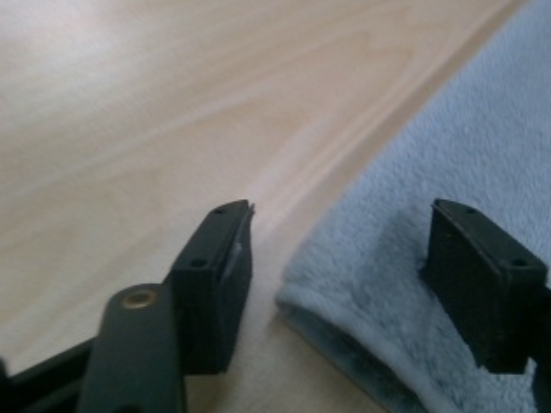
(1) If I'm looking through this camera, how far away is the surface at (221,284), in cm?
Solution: 7 centimetres
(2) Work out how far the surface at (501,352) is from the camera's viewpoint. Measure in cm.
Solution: 7 centimetres
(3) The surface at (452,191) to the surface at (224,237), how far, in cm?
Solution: 8 centimetres
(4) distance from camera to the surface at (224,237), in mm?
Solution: 81 millimetres
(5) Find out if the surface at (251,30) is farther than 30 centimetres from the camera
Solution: no
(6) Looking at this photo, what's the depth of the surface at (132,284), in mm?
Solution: 108 millimetres
